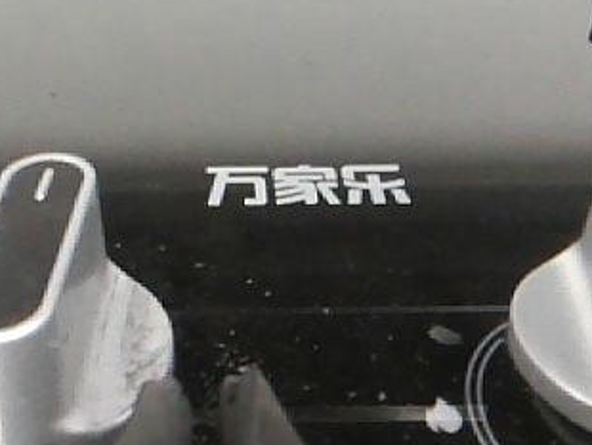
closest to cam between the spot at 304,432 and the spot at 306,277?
The spot at 304,432.
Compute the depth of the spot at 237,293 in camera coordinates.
0.197 metres.
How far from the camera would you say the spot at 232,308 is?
0.194 metres.
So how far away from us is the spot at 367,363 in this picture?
0.183 metres.
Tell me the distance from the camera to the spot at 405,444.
0.168 metres.
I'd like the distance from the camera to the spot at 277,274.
0.203 metres.
